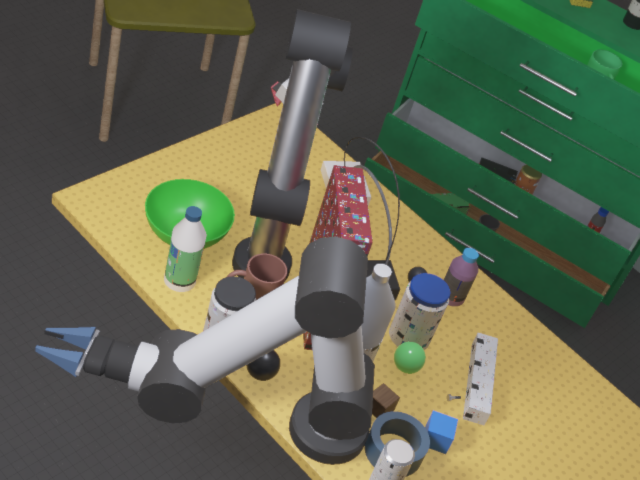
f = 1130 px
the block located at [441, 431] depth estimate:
2.0 meters
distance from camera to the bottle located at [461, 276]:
2.2 meters
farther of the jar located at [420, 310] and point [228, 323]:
The jar located at [420, 310]
